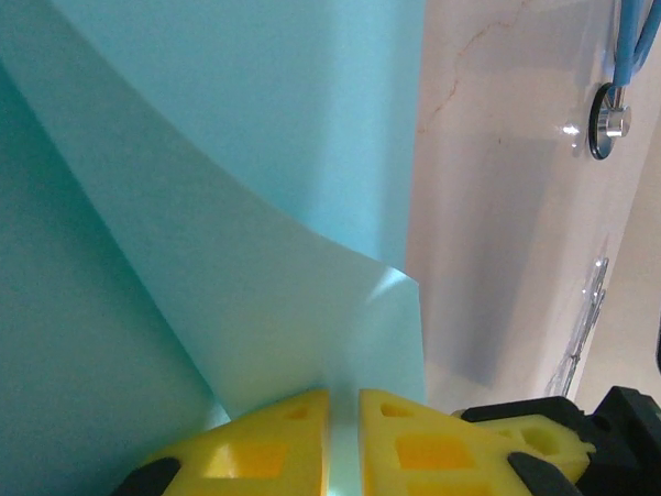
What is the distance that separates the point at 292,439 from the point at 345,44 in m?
0.07

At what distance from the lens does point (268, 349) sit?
8.0 centimetres

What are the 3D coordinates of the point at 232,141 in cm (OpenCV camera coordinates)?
(-1.5, -1.6, 6.6)

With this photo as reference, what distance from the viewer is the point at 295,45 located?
7.2cm

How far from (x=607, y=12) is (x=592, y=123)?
0.190 ft

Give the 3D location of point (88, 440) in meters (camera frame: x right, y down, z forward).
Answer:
(-0.034, 0.027, 0.061)

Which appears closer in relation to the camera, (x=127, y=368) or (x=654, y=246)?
(x=127, y=368)

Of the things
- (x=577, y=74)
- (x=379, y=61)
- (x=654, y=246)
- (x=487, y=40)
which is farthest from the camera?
(x=654, y=246)

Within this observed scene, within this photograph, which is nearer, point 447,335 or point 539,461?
point 539,461

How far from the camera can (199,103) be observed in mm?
61

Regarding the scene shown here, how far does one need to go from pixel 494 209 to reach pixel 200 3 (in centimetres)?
13.4

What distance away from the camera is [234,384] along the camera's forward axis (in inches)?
2.98

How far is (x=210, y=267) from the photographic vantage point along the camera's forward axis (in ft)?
0.22

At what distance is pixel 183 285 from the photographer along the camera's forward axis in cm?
6.4

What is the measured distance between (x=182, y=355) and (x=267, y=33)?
0.173ft

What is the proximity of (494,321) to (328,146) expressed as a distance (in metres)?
0.15

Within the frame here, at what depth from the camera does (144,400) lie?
6.6 centimetres

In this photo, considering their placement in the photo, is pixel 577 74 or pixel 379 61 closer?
pixel 379 61

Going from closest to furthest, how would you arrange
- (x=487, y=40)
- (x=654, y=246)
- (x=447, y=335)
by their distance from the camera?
1. (x=487, y=40)
2. (x=447, y=335)
3. (x=654, y=246)

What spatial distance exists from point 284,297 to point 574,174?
0.24 metres

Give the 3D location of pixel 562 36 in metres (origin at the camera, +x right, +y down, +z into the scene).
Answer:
(0.098, -0.089, 0.179)

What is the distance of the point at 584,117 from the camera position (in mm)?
242

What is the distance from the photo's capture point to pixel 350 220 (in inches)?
3.76
